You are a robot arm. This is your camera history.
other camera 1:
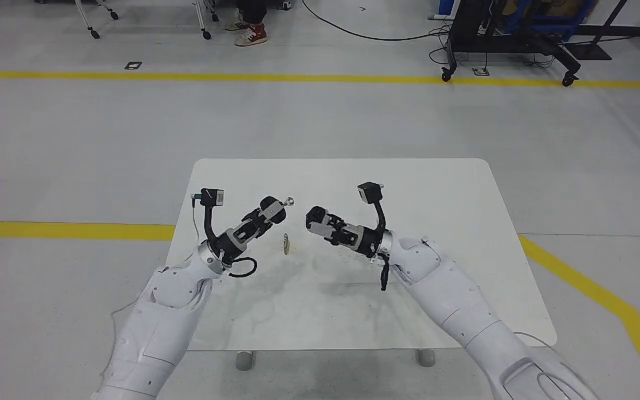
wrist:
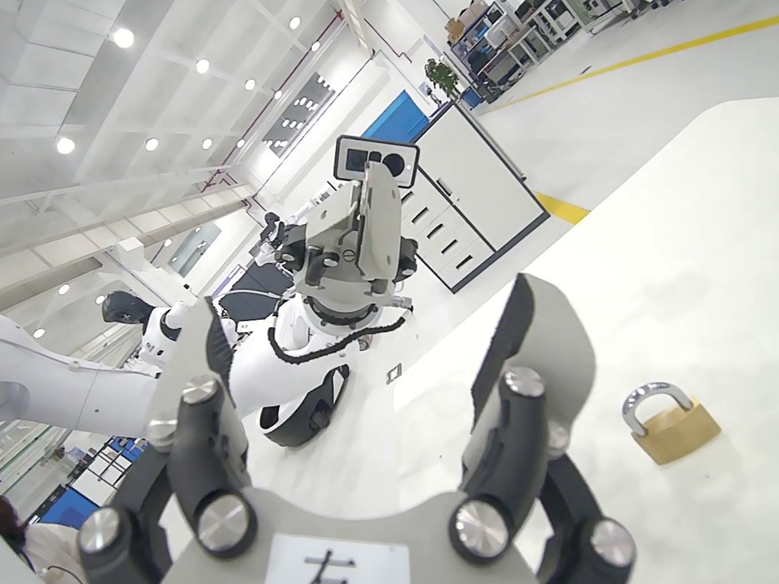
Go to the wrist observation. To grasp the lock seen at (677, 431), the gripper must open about 42 mm.
